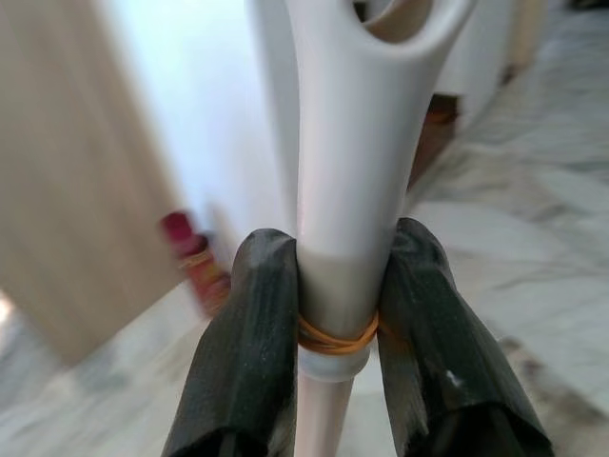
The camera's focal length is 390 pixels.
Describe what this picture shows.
Two dark gripper fingers hold a pale pole with an orange band around it, above a marbled floor with a blurry red bottle in the background.
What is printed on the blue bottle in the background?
The bottle is red, not blue.
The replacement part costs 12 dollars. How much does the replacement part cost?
The replacement part costs 12 dollars.
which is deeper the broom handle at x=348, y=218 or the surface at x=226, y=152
the surface at x=226, y=152
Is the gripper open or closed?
The gripper is closed around a pale pole.
